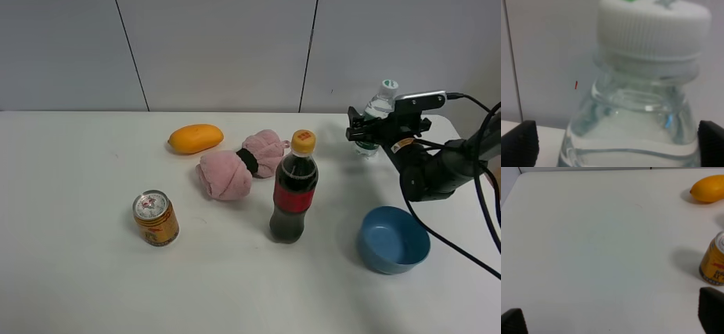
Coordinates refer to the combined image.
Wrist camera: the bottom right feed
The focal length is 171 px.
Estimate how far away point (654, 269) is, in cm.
39.2
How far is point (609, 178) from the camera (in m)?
0.649
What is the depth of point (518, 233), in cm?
48.6
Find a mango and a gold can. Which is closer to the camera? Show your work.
Mango: at (708, 188), depth ≈ 48.6 cm
Gold can: at (714, 261), depth ≈ 32.2 cm
Depths: 32.2 < 48.6
Closer to the camera: gold can
